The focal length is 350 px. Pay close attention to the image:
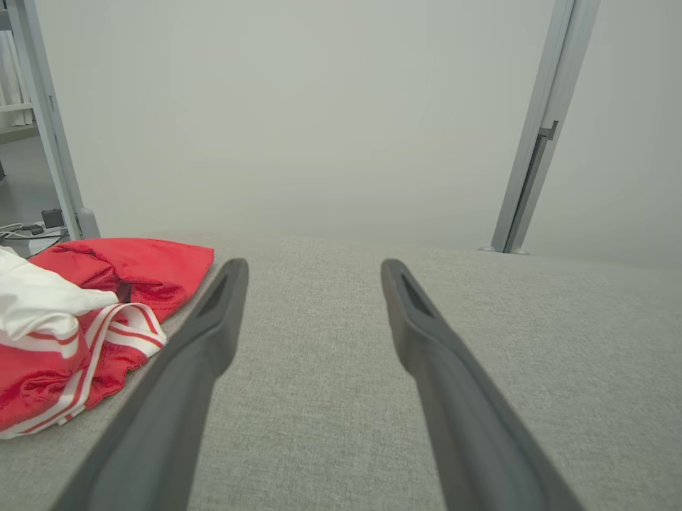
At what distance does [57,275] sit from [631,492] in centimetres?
37.8

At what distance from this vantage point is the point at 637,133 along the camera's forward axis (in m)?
0.621

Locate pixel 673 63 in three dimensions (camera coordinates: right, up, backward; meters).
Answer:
(0.553, 0.320, -0.564)

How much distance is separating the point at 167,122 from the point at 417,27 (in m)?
0.523

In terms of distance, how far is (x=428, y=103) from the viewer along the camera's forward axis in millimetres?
637

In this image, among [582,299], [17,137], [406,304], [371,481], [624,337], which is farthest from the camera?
[17,137]

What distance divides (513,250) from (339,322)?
58.9 centimetres

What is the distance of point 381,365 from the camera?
26.3 cm

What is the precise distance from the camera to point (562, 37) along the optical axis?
1.876 feet

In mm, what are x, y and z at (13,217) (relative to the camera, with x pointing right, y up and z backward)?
(-1343, 155, -1319)

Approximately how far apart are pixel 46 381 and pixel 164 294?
0.116m

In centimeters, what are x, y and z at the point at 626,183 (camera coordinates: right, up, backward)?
(53.9, 13.6, -66.4)

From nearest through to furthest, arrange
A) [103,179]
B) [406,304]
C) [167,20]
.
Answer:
[406,304], [167,20], [103,179]

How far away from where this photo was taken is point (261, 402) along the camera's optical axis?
23.1 cm

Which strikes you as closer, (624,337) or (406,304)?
(406,304)

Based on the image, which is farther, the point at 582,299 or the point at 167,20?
the point at 167,20

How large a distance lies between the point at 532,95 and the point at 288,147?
457mm

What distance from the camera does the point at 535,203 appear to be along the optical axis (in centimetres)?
70.4

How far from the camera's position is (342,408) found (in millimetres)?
229

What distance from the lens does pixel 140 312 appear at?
0.928 feet

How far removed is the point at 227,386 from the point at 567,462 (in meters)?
0.215

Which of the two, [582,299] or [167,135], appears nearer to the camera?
[582,299]

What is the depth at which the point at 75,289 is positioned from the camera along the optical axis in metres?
0.222
